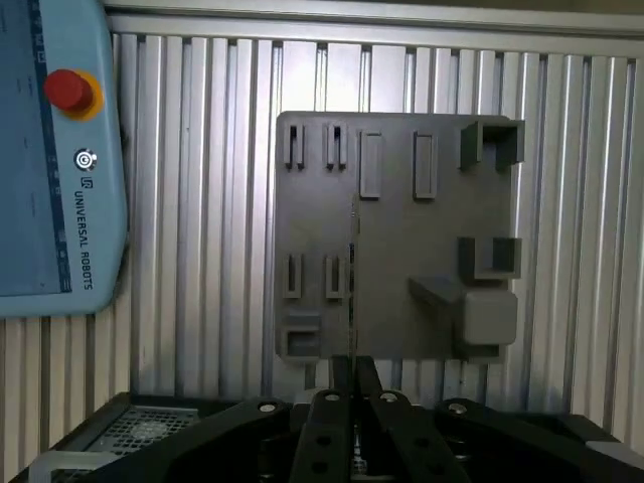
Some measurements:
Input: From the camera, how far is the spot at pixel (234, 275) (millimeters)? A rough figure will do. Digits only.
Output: 353
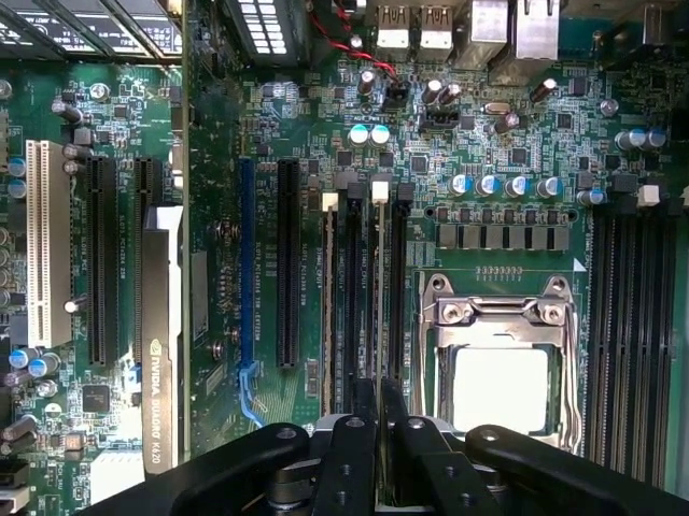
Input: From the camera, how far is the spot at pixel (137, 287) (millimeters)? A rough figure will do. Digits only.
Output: 181
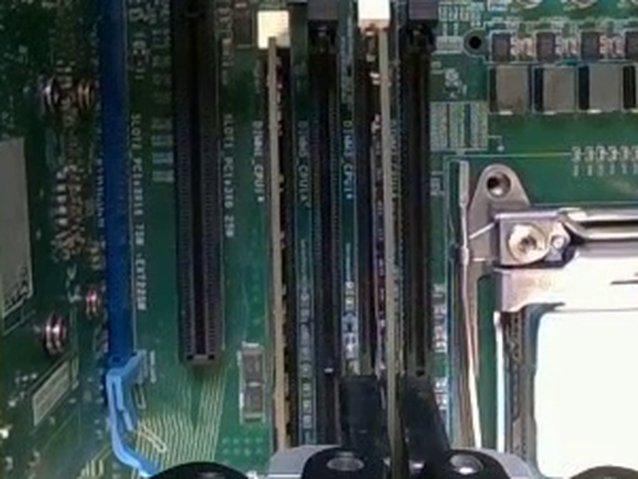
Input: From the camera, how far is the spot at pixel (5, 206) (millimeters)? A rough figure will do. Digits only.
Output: 125
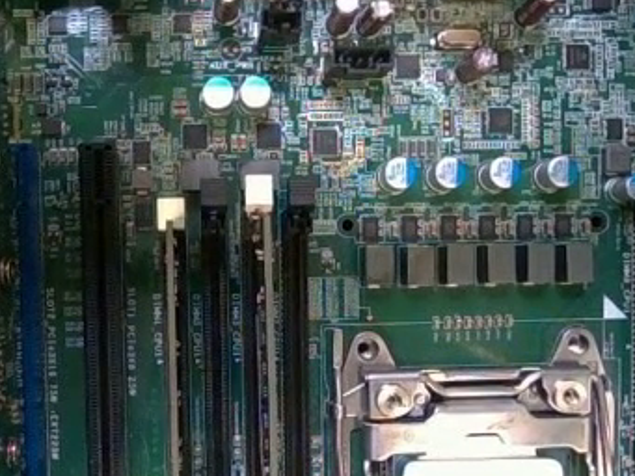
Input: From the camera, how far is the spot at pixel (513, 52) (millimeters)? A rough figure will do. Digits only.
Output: 205
